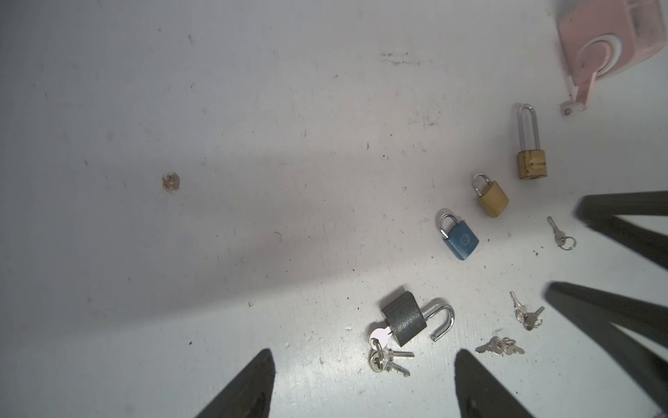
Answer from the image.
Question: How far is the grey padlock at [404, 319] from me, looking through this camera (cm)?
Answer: 18.8cm

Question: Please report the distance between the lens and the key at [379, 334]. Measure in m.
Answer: 0.192m

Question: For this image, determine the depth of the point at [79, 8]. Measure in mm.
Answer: 149mm

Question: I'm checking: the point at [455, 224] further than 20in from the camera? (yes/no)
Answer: No

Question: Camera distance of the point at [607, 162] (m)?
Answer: 0.290m

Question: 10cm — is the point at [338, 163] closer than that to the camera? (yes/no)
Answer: No

